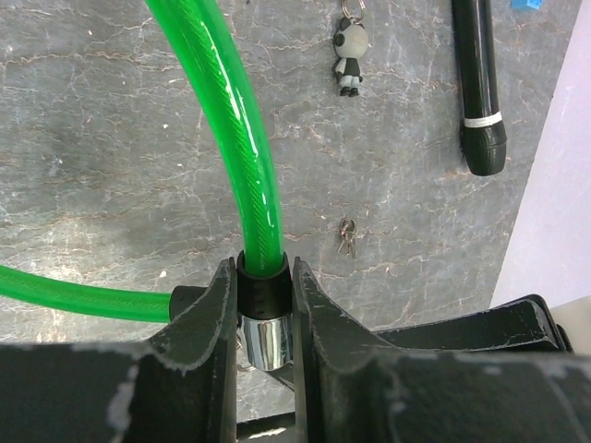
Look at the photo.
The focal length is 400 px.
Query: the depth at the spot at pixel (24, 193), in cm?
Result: 20.1
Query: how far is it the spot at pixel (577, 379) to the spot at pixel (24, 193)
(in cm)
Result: 23.7
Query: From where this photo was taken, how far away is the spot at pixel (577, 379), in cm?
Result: 3.3
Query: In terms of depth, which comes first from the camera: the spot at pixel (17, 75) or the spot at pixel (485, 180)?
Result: spot at pixel (17, 75)
